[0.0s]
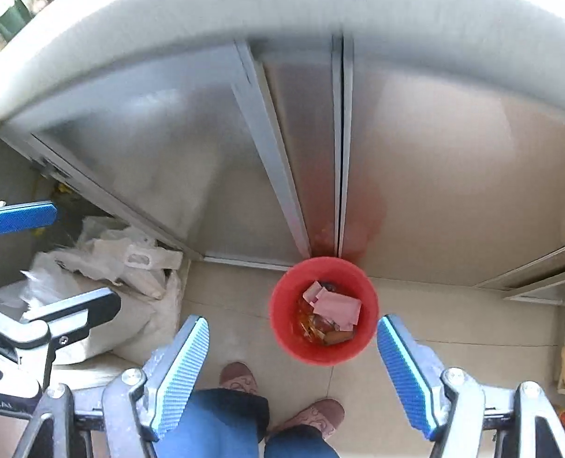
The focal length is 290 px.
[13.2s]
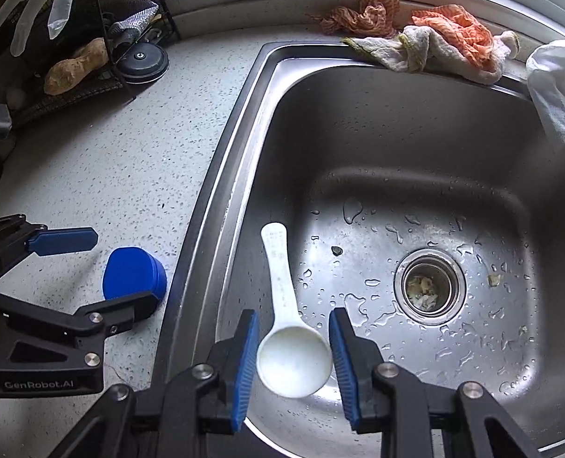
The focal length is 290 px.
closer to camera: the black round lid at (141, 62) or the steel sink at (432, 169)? the black round lid
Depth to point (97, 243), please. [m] 0.196 m
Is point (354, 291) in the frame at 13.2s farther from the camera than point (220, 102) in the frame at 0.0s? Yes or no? yes
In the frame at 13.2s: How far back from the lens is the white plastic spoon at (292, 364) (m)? 0.098 m
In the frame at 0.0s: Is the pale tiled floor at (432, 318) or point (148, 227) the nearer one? point (148, 227)
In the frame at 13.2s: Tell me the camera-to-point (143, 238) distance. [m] 0.190 m
